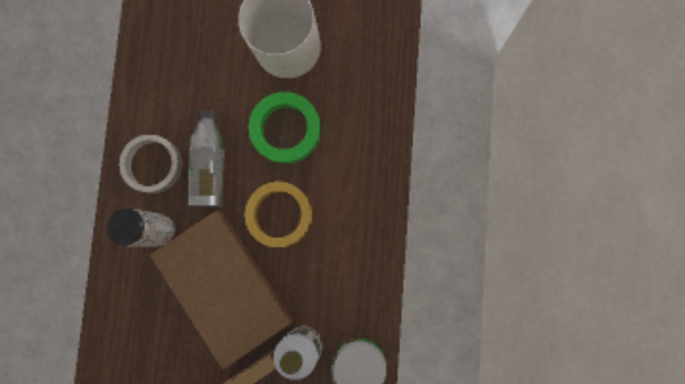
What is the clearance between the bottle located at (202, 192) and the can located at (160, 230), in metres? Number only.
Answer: 0.040
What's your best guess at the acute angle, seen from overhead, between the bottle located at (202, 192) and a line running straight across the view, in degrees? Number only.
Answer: 90
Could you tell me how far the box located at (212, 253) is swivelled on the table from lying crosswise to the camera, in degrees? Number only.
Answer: 56
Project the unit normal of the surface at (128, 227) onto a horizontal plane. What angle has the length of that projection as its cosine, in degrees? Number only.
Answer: 89
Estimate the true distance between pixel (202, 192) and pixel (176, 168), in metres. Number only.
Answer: 0.075
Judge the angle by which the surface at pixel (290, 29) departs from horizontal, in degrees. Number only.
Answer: 0
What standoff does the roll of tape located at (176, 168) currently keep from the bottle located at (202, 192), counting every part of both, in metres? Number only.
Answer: 0.021
